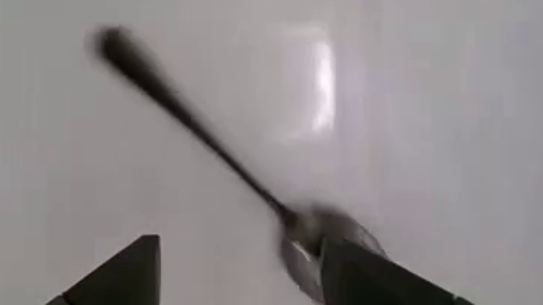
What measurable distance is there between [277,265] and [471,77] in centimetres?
13.9

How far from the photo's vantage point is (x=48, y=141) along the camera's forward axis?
0.812 ft

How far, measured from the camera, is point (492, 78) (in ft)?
0.884

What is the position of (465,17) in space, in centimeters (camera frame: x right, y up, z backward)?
(9.7, 6.8, -26.8)

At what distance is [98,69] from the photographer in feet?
0.819

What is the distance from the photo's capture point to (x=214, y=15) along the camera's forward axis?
0.838 feet

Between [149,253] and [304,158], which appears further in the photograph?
[304,158]

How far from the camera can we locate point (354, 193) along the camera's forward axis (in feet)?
0.864

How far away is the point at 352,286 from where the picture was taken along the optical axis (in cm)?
9.0

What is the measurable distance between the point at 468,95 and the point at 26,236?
0.801 feet

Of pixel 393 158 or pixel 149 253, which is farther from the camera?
pixel 393 158

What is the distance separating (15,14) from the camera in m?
0.245

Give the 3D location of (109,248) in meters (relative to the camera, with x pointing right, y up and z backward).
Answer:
(-0.087, -0.052, -0.251)

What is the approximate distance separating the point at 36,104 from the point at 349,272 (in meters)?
0.214

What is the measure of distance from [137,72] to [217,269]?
0.112 metres

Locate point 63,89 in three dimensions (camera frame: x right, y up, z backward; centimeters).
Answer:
(-11.0, 3.4, -24.8)

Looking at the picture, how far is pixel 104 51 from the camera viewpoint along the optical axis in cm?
24.9

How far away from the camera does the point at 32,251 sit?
24.7cm

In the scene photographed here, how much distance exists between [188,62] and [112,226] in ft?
0.315

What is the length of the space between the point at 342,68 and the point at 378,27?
1.08 inches

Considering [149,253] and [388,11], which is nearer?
[149,253]
